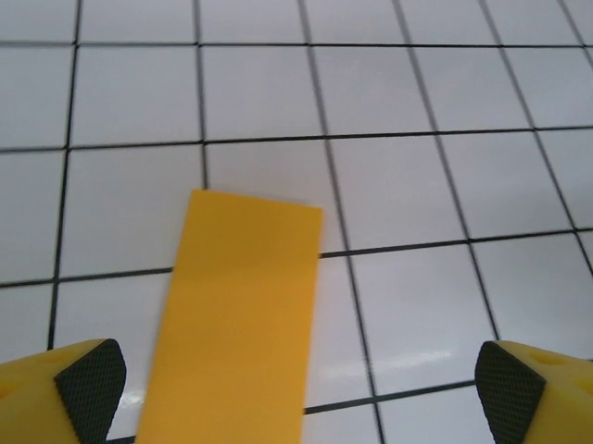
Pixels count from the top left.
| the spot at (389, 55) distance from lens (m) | 0.345 |
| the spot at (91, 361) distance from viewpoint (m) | 0.081 |
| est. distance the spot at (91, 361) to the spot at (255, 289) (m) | 0.172 |
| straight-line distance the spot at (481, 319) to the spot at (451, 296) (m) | 0.027 |
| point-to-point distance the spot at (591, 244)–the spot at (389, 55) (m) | 0.242 |
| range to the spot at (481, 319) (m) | 0.267 |
